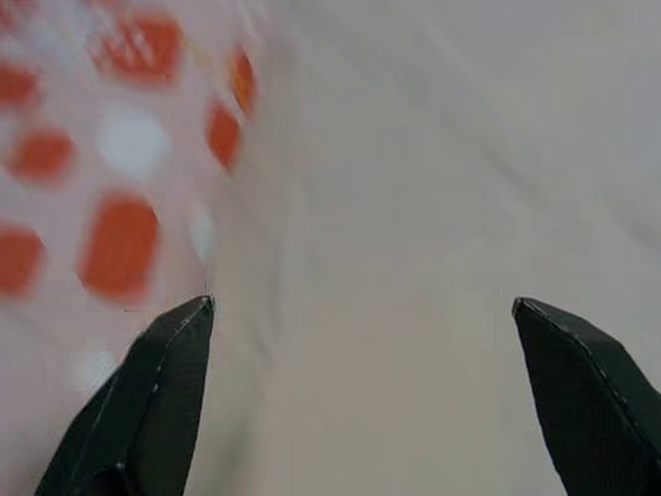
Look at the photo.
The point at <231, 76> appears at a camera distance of 19.5 inches.
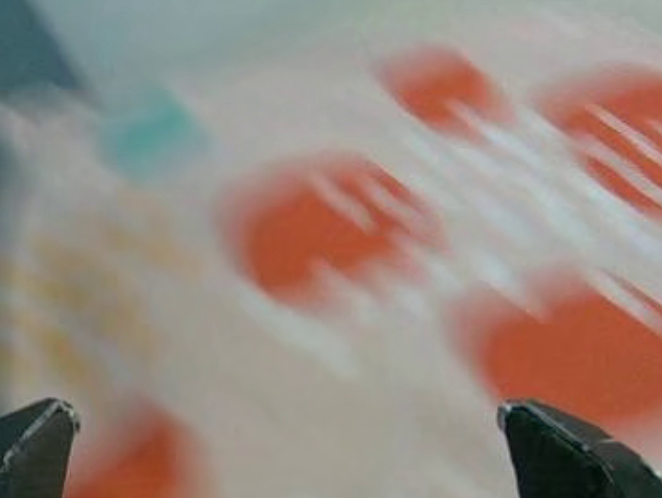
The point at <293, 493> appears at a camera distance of 7.6 inches.
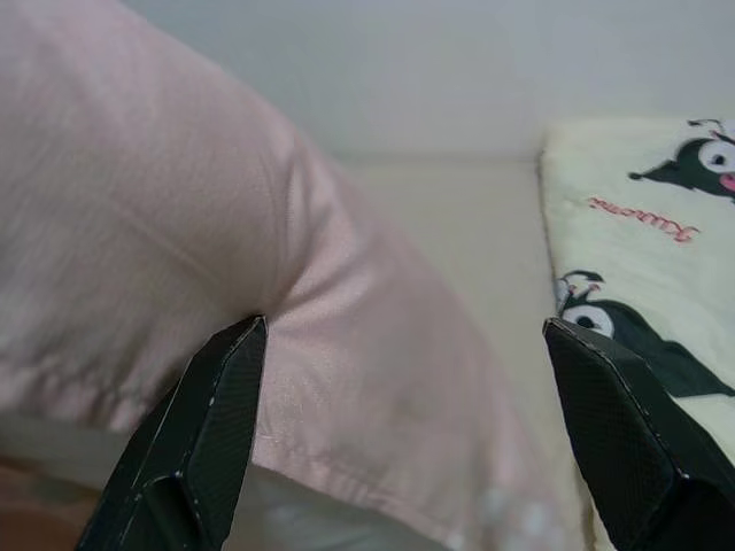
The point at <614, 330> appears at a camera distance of 20.0 inches.
